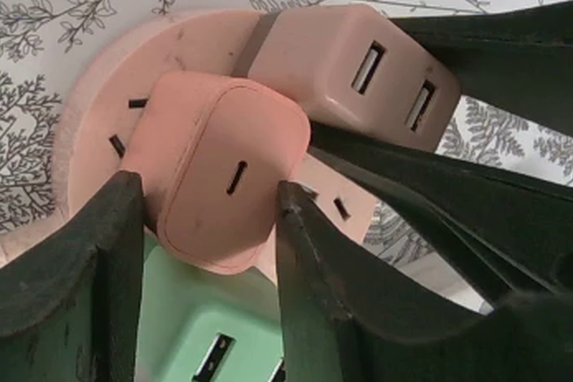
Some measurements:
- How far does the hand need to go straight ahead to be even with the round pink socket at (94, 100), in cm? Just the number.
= 3.1
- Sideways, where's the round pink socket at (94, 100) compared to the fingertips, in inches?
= 1.2 to the left
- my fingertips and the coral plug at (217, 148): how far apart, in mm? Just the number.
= 13
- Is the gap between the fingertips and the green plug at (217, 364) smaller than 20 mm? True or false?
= False.
